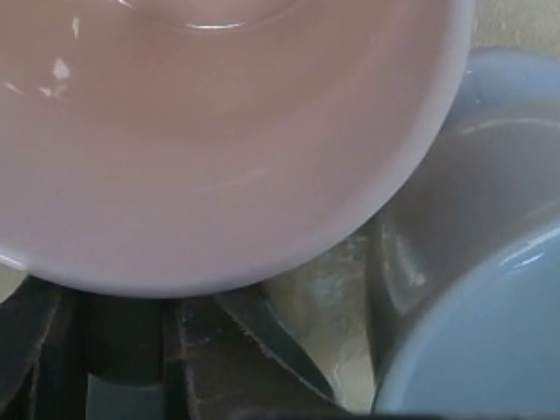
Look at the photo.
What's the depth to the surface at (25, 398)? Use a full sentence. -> From the viewpoint of this photo, the surface at (25, 398) is 7.1 centimeters away.
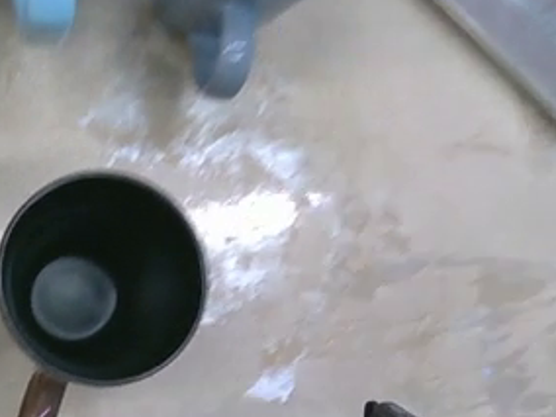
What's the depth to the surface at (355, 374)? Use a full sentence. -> From the viewpoint of this photo, the surface at (355, 374) is 35.2 centimeters away.
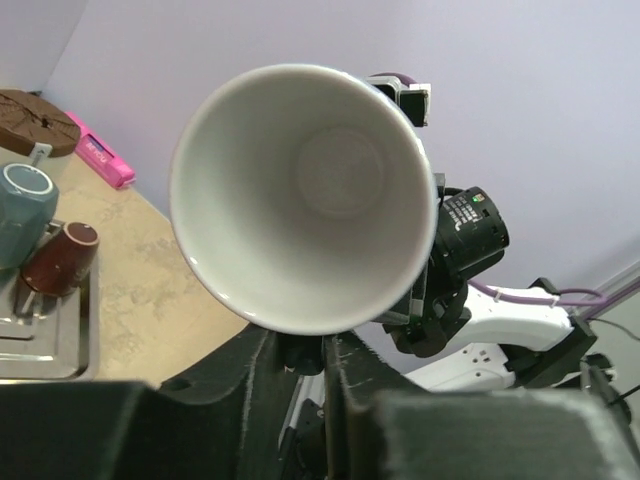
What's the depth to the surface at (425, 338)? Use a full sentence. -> From the viewpoint of this photo, the surface at (425, 338) is 33.5 centimeters away.
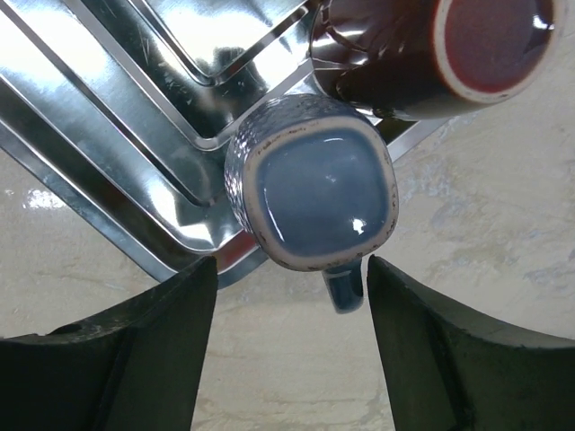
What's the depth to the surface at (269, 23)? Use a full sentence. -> From the viewpoint of this photo, the surface at (269, 23) is 16.3 centimeters away.
